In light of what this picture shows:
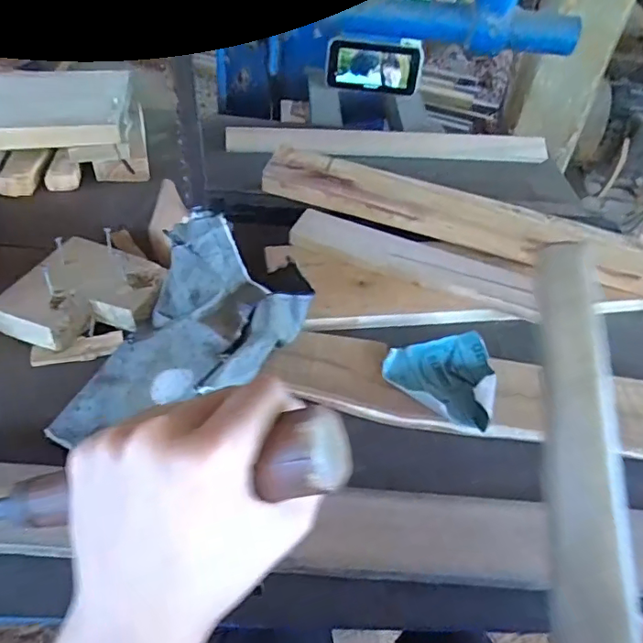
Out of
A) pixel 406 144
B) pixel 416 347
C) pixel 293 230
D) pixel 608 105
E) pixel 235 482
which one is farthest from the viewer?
pixel 608 105

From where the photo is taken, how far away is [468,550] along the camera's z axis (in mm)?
327

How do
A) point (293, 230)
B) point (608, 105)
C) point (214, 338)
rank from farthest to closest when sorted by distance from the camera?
point (608, 105) > point (293, 230) > point (214, 338)

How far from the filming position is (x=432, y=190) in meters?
0.583

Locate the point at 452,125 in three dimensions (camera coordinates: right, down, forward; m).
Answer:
(0.632, -0.945, 2.558)

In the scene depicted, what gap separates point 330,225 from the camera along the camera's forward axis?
529 mm

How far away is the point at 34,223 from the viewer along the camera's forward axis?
1.802 ft

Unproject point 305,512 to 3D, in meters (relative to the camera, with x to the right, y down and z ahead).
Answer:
(-0.006, 0.073, 0.203)

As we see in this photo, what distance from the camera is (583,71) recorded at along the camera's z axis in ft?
3.755

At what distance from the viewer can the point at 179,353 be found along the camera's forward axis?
38.5 centimetres

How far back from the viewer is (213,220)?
436 mm

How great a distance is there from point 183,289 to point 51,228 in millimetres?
225

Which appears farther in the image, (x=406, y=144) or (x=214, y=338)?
(x=406, y=144)

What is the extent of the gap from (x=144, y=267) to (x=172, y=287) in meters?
0.046

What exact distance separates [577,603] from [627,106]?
141.5cm

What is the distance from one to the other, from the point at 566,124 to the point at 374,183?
0.887 meters

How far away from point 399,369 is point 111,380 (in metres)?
0.220

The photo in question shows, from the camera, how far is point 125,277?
44.8 cm

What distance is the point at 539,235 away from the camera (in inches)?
20.91

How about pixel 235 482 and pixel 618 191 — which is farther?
pixel 618 191

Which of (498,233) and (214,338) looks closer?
(214,338)

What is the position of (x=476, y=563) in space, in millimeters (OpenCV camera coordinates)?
(94, 146, 321)

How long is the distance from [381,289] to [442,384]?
117 millimetres
